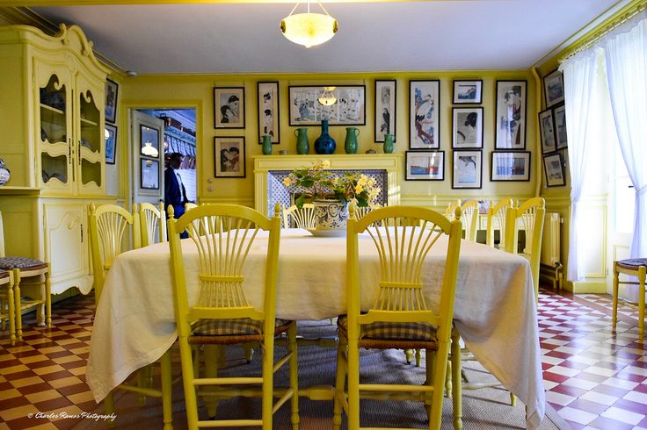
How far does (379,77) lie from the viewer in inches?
226

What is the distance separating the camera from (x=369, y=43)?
15.4ft

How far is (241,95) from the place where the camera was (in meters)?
5.81

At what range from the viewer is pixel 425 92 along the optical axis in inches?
225

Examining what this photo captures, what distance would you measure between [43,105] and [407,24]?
338 centimetres

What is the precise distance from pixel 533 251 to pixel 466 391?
0.82 metres

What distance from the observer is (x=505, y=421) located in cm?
196

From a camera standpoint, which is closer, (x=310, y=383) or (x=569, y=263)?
(x=310, y=383)

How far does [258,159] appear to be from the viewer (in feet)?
18.2

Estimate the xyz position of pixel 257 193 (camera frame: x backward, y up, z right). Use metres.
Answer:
(-5.58, 0.28, -0.85)

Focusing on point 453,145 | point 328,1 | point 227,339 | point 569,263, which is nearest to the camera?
point 227,339

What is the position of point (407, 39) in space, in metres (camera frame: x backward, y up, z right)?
(-4.61, 1.87, 0.89)

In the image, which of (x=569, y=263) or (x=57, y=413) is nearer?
(x=57, y=413)

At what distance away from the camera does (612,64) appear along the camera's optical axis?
4000 millimetres

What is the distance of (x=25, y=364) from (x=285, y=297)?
200 cm

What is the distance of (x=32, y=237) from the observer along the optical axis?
11.7ft

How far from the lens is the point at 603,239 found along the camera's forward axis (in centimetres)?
464

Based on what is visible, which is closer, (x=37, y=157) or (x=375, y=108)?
(x=37, y=157)

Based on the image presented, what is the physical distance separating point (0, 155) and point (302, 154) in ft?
10.3

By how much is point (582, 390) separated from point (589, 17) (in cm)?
346

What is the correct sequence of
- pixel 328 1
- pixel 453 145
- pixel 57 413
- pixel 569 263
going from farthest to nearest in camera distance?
pixel 453 145 > pixel 569 263 > pixel 328 1 > pixel 57 413

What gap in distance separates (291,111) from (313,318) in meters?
4.42

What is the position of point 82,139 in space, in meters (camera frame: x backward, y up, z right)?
(-4.48, 0.78, -2.50)
